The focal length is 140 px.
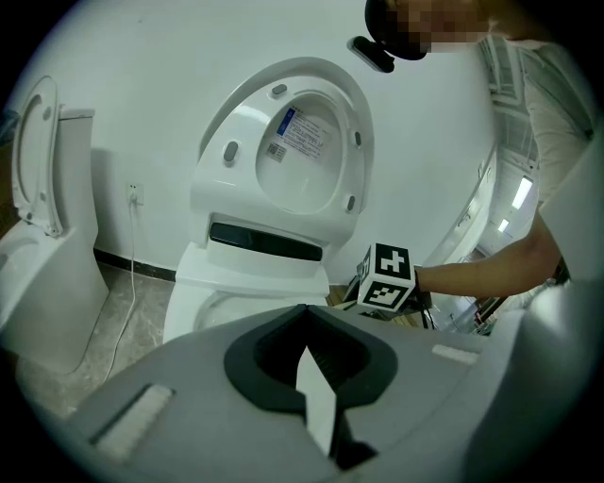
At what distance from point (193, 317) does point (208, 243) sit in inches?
6.12

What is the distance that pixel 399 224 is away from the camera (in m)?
0.849

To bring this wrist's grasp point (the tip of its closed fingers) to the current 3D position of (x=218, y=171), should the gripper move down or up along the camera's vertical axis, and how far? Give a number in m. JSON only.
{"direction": "up", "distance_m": 0.174}

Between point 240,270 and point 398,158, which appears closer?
point 240,270

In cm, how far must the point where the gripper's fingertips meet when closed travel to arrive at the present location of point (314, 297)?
33.1

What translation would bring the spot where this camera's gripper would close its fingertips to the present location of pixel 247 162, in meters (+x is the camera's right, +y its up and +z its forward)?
(-0.112, 0.195, 0.126)

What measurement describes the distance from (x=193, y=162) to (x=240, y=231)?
1.004 ft

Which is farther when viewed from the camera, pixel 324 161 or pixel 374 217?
pixel 374 217

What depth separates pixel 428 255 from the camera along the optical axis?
4.705 feet

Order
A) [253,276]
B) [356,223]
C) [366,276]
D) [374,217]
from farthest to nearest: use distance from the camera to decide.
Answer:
[374,217]
[356,223]
[253,276]
[366,276]

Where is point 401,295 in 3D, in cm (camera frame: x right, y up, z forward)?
(13.6, -8.0, 16.9)

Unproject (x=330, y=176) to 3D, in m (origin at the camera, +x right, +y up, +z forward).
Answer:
(0.071, 0.166, 0.359)

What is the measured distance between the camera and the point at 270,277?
35.0 cm

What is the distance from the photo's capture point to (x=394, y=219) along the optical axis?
803mm

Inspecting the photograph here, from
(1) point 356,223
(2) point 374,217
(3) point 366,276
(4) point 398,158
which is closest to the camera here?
(3) point 366,276

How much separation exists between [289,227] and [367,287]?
0.680 ft

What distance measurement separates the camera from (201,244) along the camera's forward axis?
0.280 meters

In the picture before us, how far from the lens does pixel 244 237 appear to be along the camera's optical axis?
30.9 cm

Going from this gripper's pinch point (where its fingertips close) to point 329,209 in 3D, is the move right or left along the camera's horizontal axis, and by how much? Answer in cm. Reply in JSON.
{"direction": "right", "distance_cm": 5.4}

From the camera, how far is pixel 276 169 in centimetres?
33.5

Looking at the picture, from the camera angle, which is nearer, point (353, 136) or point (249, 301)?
point (353, 136)

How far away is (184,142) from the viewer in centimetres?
30.4

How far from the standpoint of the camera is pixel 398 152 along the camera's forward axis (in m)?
0.535

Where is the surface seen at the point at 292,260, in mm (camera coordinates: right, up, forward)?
(-31, -56, 361)

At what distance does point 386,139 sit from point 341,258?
2.160ft

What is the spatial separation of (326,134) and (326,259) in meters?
0.361

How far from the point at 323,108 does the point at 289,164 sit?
0.586 feet
